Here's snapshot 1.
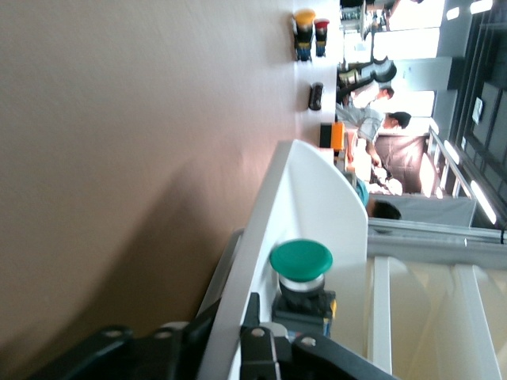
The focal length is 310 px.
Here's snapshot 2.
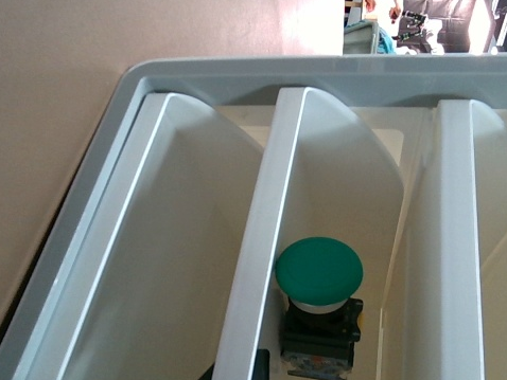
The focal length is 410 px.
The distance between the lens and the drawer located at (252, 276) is 0.138m.
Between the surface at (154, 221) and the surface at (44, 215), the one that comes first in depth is the surface at (44, 215).
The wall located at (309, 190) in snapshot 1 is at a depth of 0.249m.
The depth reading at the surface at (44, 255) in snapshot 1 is 0.134m.
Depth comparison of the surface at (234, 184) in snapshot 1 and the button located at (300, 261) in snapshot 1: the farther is the surface at (234, 184) in snapshot 1.
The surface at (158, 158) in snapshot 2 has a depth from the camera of 0.200m.
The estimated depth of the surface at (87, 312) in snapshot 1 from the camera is 0.159m.
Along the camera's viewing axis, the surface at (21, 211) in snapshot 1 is 0.124m out.
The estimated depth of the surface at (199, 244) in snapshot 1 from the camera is 0.269m.
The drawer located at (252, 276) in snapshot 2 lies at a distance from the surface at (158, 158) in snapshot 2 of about 0.088m.
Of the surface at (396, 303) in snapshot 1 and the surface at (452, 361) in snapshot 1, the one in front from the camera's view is the surface at (452, 361) in snapshot 1.
